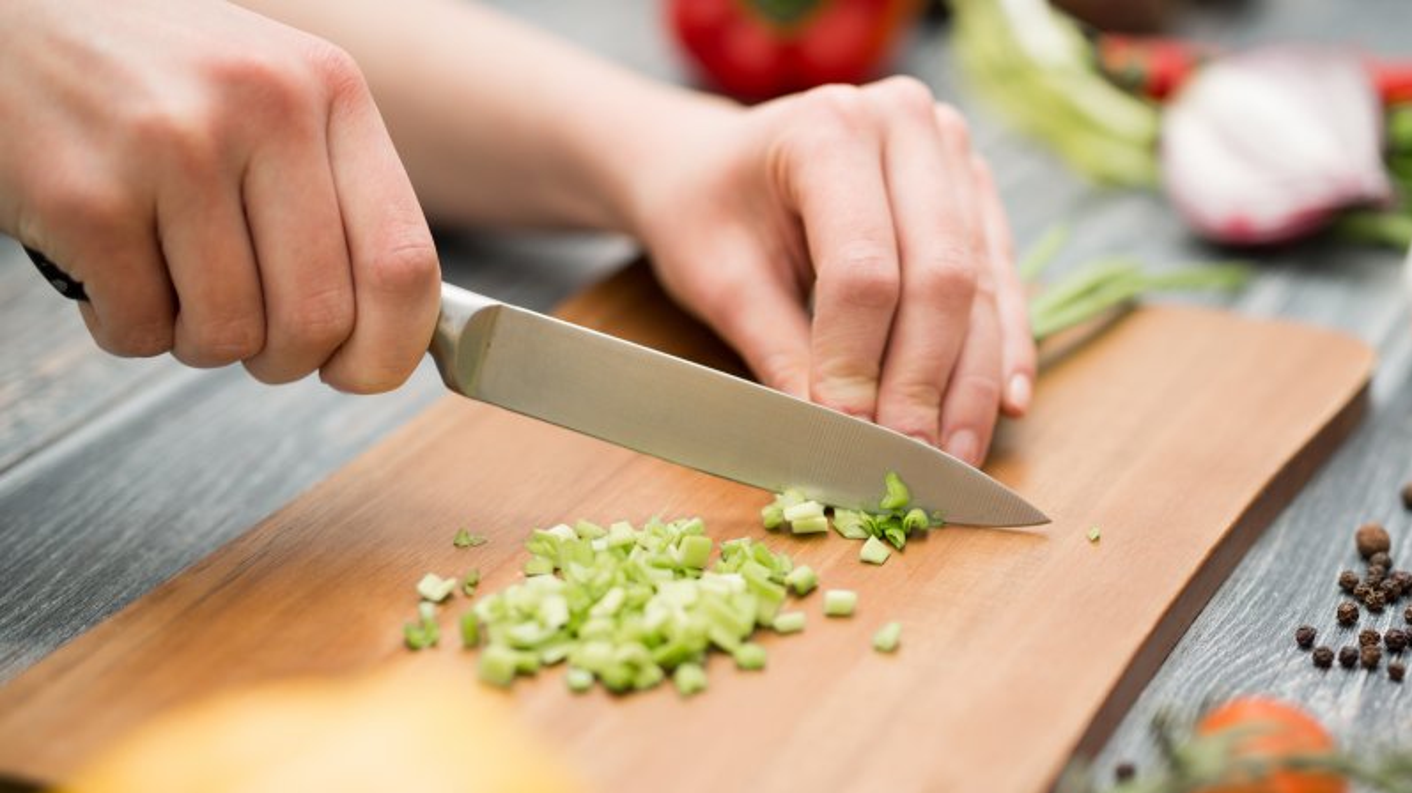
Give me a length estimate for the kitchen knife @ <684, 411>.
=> About 9.9 in.
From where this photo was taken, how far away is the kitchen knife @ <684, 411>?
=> About 22.4 in.
